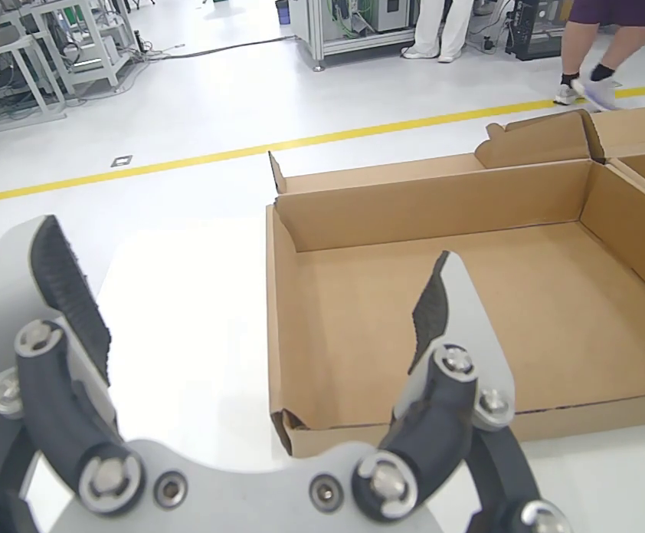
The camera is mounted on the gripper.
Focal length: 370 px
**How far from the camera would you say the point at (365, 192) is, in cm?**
38

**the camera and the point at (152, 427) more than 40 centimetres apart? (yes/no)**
No

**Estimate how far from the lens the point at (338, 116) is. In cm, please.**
224

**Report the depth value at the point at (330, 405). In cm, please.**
28

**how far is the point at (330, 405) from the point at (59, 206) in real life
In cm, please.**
212

